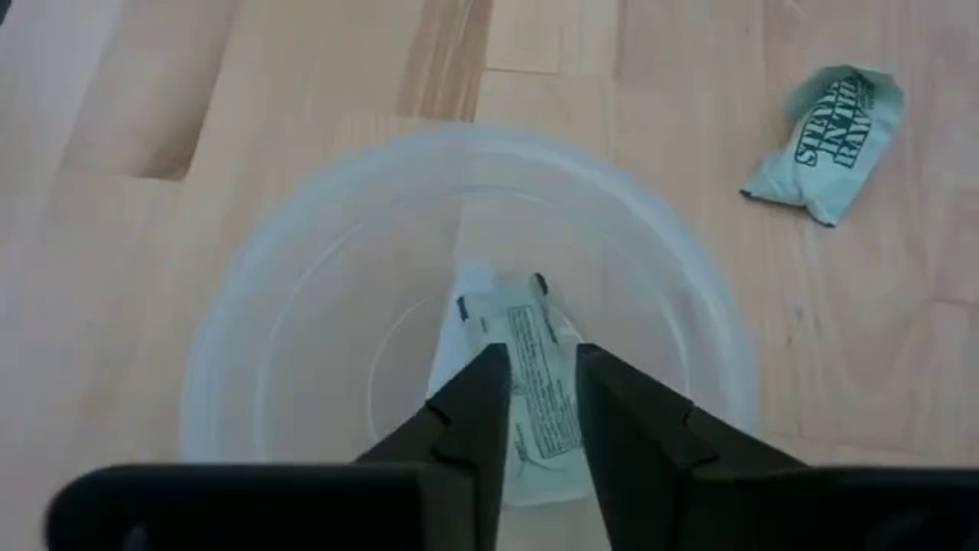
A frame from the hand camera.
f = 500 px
> Going by the picture, should the pale green paper packet seen at (845, 107) be shifted right or left to make it more off-centre?
a) right b) left
a) right
> In the camera image, if the gripper moves a little to the left, is it moving toward or away from the pale green paper packet seen at (845, 107)?
a) away from b) toward
a) away from
